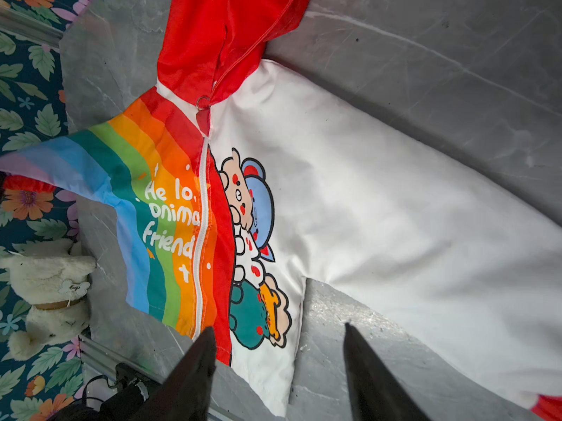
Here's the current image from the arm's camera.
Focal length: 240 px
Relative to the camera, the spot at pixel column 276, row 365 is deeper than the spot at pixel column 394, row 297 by 7.0 cm.
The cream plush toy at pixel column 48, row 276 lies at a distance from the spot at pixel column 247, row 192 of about 56.3 cm.
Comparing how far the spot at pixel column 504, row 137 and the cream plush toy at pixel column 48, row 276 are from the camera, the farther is the cream plush toy at pixel column 48, row 276.
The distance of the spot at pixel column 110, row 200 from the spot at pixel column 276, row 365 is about 34.5 cm.
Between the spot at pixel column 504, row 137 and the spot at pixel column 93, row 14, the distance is 70.9 cm.
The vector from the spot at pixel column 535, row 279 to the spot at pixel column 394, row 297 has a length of 8.7 cm.
